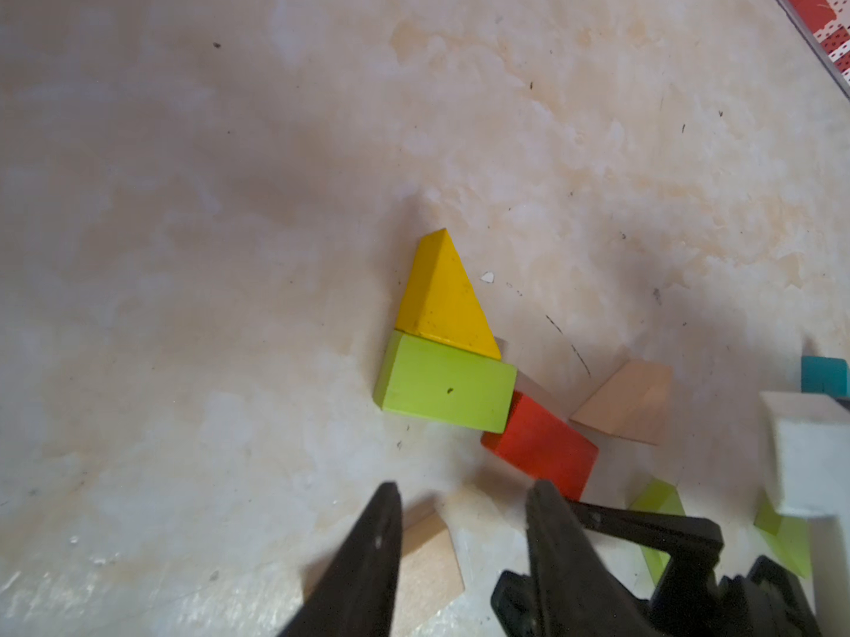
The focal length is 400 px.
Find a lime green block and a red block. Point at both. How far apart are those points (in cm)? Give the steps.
Lime green block: at (444, 383), depth ~ 16.9 cm
Red block: at (542, 449), depth ~ 19.1 cm
Difference across the image ~ 5.8 cm
Depth difference = 19.1 - 16.9 = 2.2 cm
Total distance = sqrt(difference across the image**2 + depth difference**2) = sqrt(5.8**2 + 2.2**2) = 6.2 cm
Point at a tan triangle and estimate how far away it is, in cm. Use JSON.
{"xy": [625, 402], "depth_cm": 21.4}
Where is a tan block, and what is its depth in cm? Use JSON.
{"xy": [430, 554], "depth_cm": 16.4}
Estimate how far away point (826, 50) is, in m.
0.42
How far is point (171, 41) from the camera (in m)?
0.14
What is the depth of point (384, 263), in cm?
17.4
